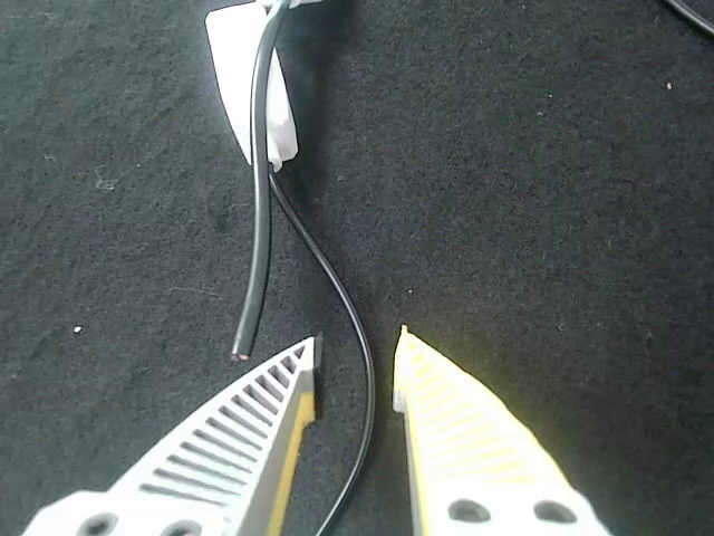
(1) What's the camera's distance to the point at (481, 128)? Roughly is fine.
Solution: 17 centimeters
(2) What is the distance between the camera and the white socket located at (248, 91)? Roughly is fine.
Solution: 16 centimeters
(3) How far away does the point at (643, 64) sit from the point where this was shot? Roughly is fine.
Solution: 17 centimeters
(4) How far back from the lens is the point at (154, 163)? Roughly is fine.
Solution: 18 centimeters
